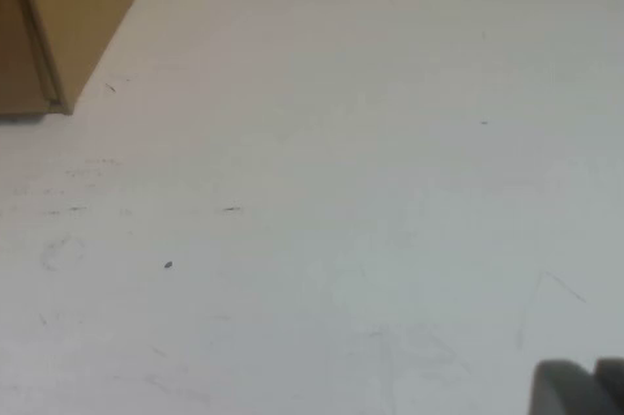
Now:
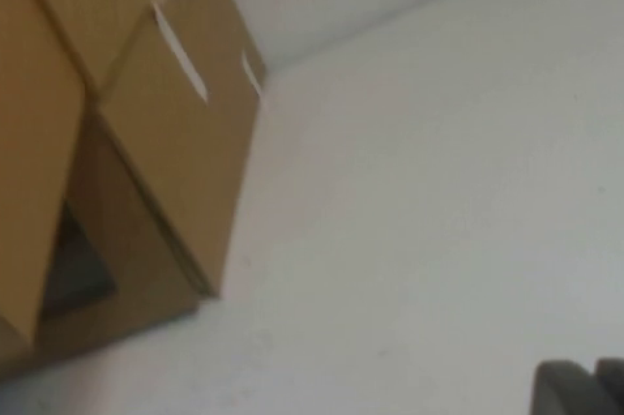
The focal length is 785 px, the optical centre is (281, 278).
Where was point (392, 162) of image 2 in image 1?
[290, 36]
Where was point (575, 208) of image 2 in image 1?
[452, 131]
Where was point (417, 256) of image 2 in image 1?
[290, 131]
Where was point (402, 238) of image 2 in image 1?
[281, 110]
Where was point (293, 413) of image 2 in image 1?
[121, 243]
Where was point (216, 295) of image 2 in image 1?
[68, 110]
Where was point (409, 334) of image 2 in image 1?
[262, 201]
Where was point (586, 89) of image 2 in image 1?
[494, 29]
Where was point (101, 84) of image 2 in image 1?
out of view
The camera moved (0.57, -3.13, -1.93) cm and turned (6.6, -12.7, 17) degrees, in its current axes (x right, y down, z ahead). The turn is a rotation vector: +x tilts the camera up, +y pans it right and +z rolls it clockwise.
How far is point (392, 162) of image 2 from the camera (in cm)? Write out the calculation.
Match in image 1: (290, 36)
Lens distortion: small
Without the rotation = (290, 36) rotated by (-6.6, 12.7, -17) degrees = (404, 110)
Parallax in y = 110 - 162 = -52 px
Pixels from centre = 110 - 278 = -168 px
Depth = (focal length * move down - pixels from centre * move ahead) / parallax = (785 * (-3.13) - (-168) * (-1.93)) / (-52) = (-2457.05 - 324.24) / (-52) = -2781.29 / (-52) = 53.5 cm
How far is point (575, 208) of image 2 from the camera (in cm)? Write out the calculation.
Match in image 1: (452, 131)
Lens distortion: small
Without the rotation = (452, 131) rotated by (-6.6, 12.7, -17) degrees = (598, 143)
Parallax in y = 143 - 208 = -65 px
Pixels from centre = 143 - 278 = -135 px
Depth = (focal length * move down - pixels from centre * move ahead) / parallax = (785 * (-3.13) - (-135) * (-1.93)) / (-65) = (-2457.05 - 260.55) / (-65) = -2717.6 / (-65) = 41.8 cm
